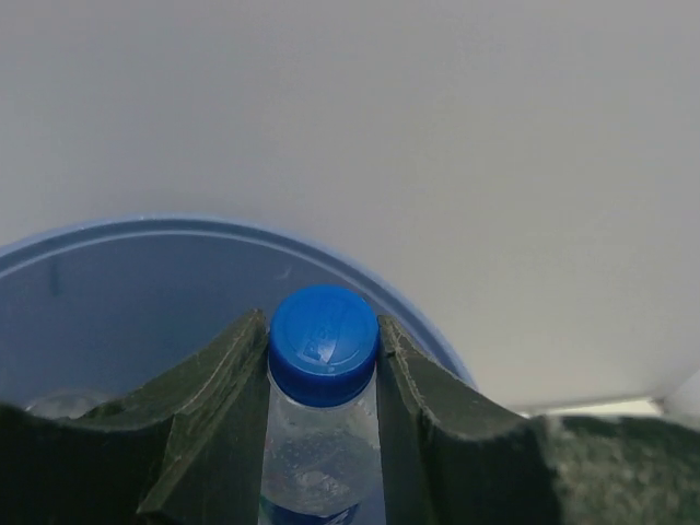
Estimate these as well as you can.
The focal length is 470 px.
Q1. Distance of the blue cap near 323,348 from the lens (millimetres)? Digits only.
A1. 118

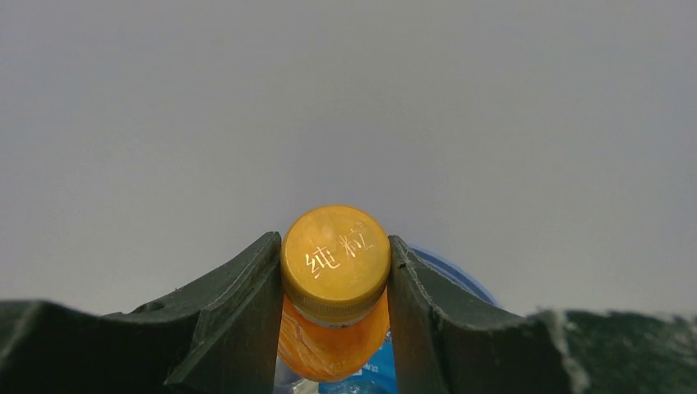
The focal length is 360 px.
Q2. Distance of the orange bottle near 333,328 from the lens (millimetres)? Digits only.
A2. 135

